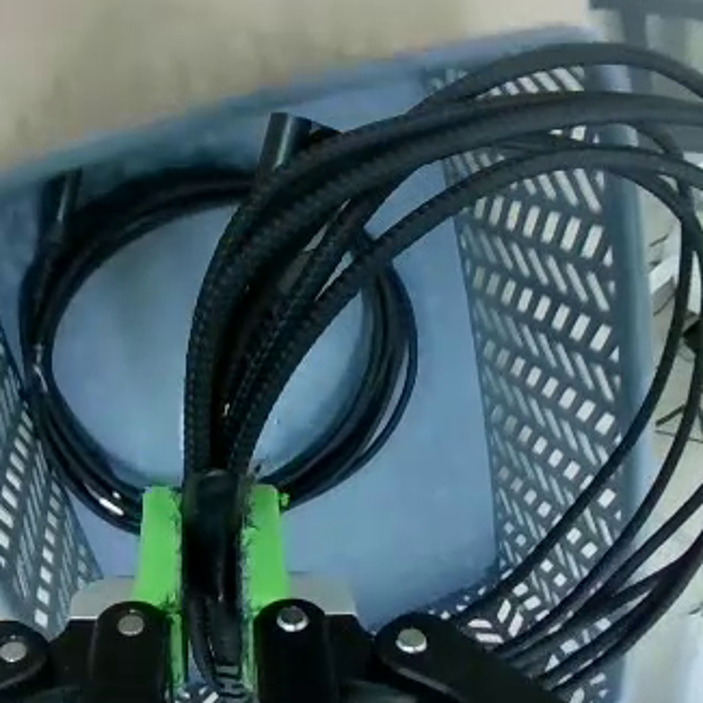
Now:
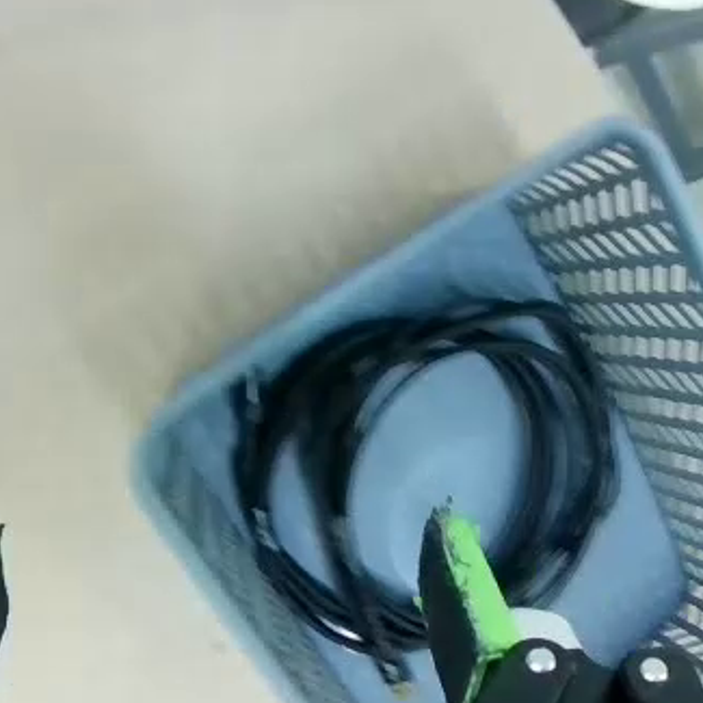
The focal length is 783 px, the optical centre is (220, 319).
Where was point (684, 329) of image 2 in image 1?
[579, 299]
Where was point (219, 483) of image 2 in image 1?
[4, 301]
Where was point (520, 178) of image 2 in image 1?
[430, 50]
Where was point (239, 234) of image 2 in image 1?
[104, 28]
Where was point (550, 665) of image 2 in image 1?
on the gripper
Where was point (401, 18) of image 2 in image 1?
out of view
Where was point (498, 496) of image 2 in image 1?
[316, 405]
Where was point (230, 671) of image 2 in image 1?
out of view
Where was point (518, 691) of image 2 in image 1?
on the gripper
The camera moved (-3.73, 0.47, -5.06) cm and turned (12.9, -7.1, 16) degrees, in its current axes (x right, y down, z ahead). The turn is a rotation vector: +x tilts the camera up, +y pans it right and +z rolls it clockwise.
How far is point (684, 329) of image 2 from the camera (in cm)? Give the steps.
Same point in image 1: (579, 299)
Lens distortion: too large to triangulate
Estimated depth ~ 28.5 cm
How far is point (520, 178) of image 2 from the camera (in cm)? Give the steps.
Same point in image 1: (430, 50)
Lens distortion: too large to triangulate
Estimated depth ~ 24.4 cm
